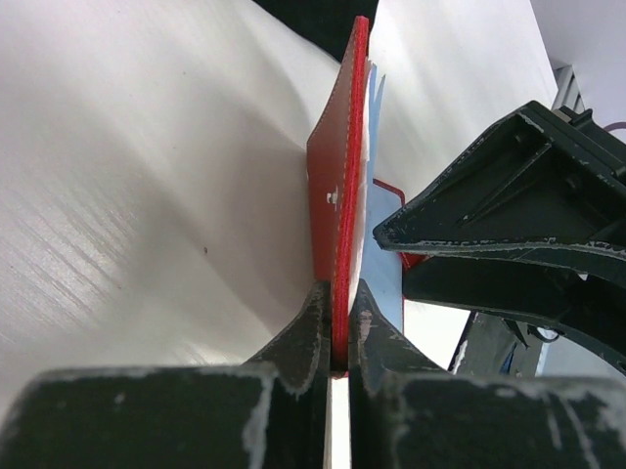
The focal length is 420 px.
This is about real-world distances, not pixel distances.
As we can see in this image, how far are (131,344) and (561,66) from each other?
2.058ft

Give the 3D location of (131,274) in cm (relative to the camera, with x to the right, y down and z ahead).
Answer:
(-6.0, 1.3, 14.5)

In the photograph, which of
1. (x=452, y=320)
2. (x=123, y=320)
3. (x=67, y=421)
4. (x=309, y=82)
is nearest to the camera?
(x=67, y=421)

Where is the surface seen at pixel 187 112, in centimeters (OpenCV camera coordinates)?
(-4.7, -4.6, 16.4)

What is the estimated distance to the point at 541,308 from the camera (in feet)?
0.64

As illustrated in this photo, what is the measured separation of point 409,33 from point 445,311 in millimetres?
185

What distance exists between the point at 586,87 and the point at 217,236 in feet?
1.97

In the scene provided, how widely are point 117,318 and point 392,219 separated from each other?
11.2 centimetres

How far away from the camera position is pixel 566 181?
15.6cm

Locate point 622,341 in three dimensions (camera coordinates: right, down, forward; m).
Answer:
(0.137, 0.048, 0.175)

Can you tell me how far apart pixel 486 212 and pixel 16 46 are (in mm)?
166

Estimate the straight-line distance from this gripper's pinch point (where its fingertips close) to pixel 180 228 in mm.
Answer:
63

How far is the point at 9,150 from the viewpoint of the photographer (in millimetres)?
126

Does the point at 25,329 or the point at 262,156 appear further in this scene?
the point at 262,156

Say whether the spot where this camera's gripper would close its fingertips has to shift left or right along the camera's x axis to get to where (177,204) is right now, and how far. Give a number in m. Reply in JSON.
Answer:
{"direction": "left", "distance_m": 0.059}

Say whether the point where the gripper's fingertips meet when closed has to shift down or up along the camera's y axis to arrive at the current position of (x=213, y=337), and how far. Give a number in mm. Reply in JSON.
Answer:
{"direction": "down", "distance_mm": 20}

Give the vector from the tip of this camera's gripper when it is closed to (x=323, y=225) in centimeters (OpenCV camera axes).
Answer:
(-0.6, -2.3, 3.4)

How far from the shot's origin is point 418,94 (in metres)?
0.27

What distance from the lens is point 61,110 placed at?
136 millimetres

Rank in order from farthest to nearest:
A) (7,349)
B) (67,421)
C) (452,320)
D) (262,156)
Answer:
(452,320) > (262,156) > (7,349) > (67,421)

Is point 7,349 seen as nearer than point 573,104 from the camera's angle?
Yes

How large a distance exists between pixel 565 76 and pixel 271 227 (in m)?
0.53

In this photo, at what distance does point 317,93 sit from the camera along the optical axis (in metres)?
0.21

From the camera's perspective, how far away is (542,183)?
0.527 feet

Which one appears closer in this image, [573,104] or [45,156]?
[45,156]

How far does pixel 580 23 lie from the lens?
1.658 feet

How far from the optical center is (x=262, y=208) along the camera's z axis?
0.602 ft
